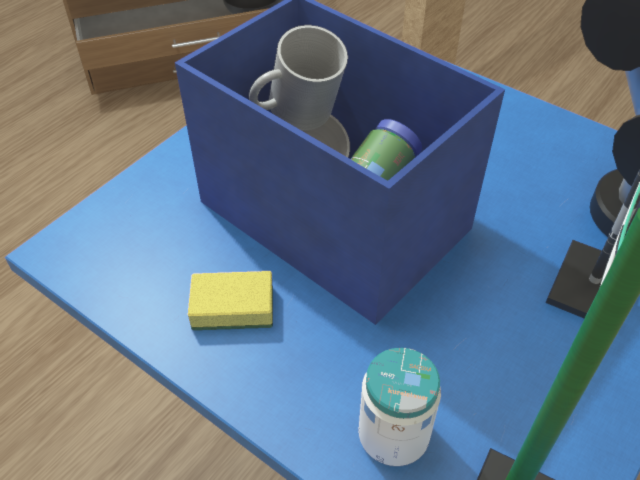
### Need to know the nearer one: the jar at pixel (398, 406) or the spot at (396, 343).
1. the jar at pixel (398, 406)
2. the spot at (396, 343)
1. the jar at pixel (398, 406)

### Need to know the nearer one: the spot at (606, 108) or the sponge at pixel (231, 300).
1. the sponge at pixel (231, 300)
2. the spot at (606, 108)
1. the sponge at pixel (231, 300)

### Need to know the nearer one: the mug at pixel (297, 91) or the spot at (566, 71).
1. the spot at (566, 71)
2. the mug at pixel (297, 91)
2. the mug at pixel (297, 91)

